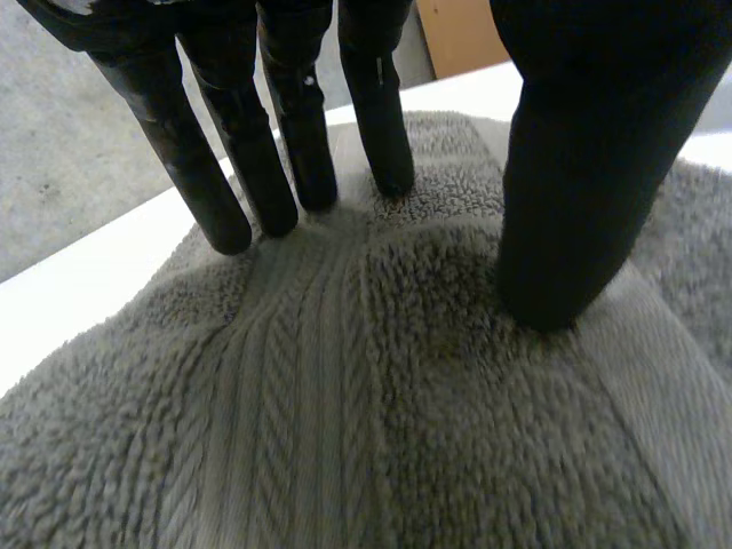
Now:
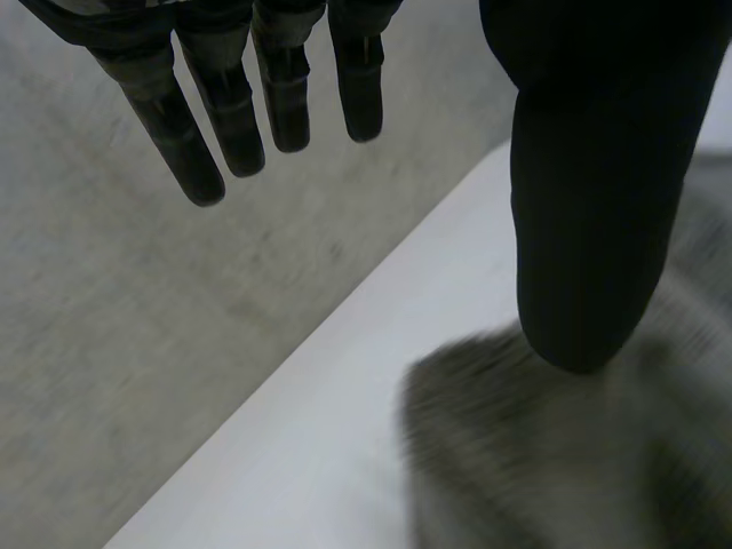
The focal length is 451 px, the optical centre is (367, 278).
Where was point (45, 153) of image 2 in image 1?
out of view
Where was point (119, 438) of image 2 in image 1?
out of view
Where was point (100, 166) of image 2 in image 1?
out of view
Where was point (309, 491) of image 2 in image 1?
out of view
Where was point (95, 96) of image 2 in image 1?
out of view
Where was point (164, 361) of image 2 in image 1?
out of view
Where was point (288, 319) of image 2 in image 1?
out of view
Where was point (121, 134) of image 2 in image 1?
out of view
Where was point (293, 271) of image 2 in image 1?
out of view
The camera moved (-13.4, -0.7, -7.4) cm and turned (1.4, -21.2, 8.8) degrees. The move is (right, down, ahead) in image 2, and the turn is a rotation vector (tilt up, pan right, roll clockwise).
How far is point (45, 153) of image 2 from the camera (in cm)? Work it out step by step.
Match in image 1: out of view, so can't triangulate
Depth ≈ 58.4 cm
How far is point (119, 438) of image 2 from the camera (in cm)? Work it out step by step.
Match in image 1: out of view, so can't triangulate
Depth ≈ 60.3 cm
